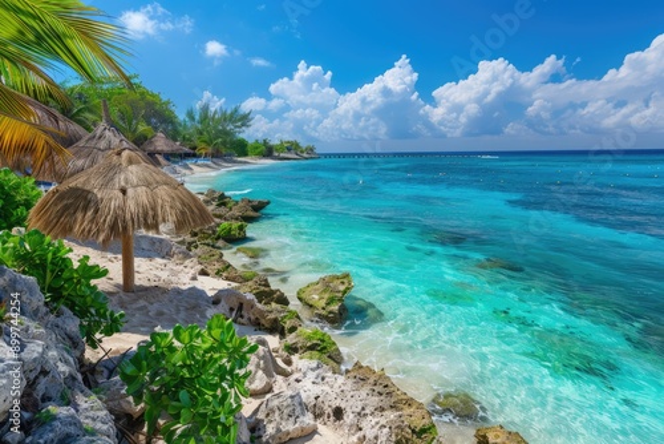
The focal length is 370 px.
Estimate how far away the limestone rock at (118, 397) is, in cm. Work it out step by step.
Edge pixels: (103, 381), (136, 418)
Physical size ≈ 34.8 cm
Size in the image = √((136 - 103)² + (418 - 381)²) = 50 px
Distance from the camera = focal length · physical size / size in the image = 370 · 34.8 / 50 = 257.5 cm
